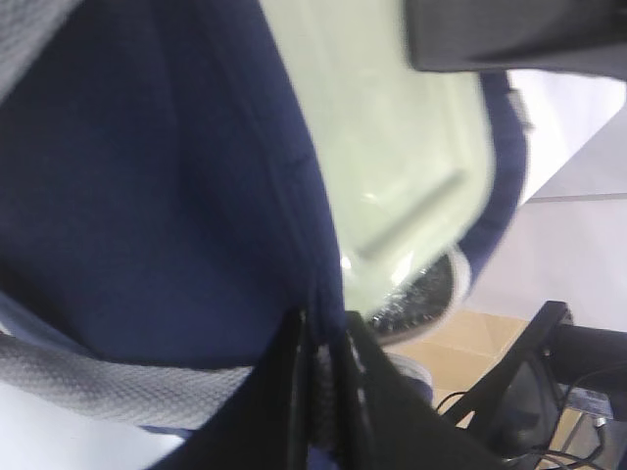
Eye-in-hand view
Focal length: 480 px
- does the surface at (500, 418) sit further than 10 inches away from the lens
- yes
- The surface at (559, 303): more than 13 inches from the lens or not?
- yes
- In this picture, how far from the camera is the surface at (351, 366)? Use inches. Answer in a sentence.
- The distance from the camera to the surface at (351, 366) is 3.5 inches.
- Say which is more distant from the camera: the surface at (535, 254) or the surface at (590, 173). Answer in a sentence.
- Measured from the camera, the farther of the surface at (535, 254) and the surface at (590, 173) is the surface at (535, 254).
- depth of the surface at (355, 343)
Use inches. Answer in a sentence.
- Relative to the camera, the surface at (355, 343) sits at a depth of 3.8 inches.
